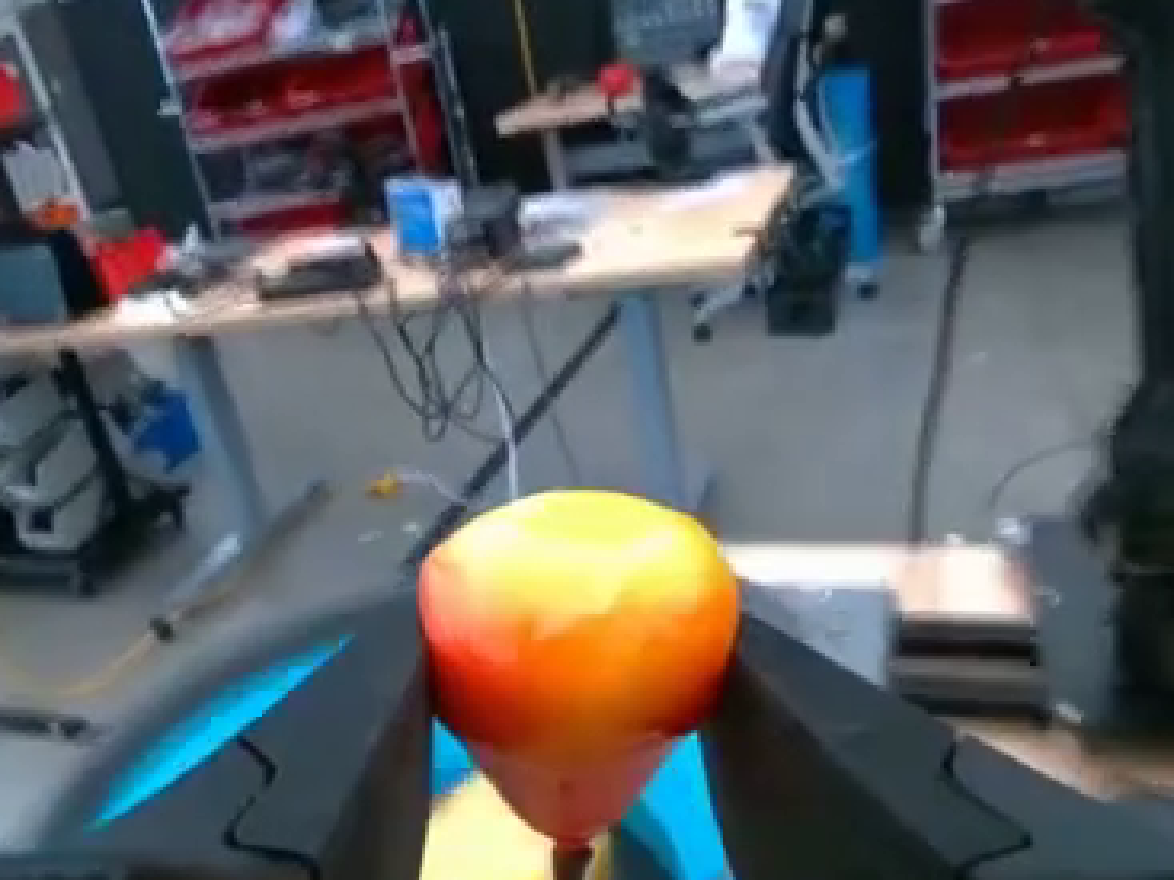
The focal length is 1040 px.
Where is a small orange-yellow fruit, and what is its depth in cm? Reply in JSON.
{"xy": [571, 641], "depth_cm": 8.9}
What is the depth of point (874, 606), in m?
0.409
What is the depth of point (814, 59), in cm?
346.4
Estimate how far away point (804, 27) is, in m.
3.344
